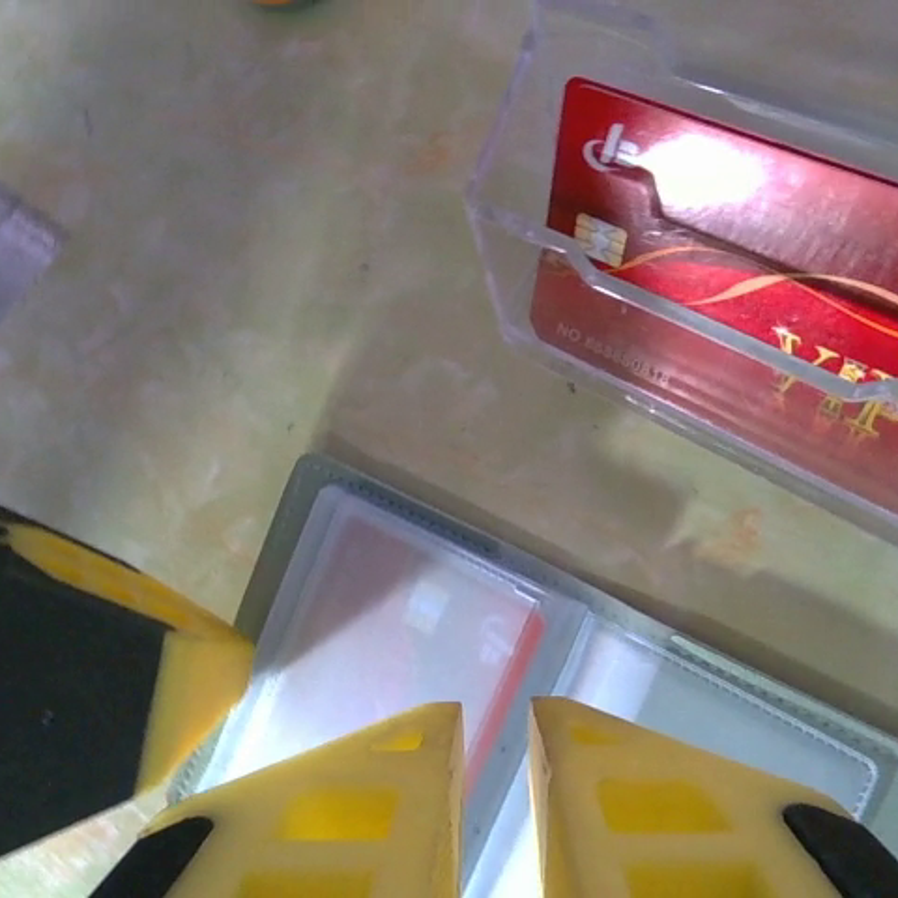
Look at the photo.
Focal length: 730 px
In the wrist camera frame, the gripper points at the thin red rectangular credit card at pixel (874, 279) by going up.
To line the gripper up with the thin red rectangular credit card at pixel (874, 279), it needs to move 6.1 cm right.
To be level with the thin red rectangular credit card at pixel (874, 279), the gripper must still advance 4.7 cm.
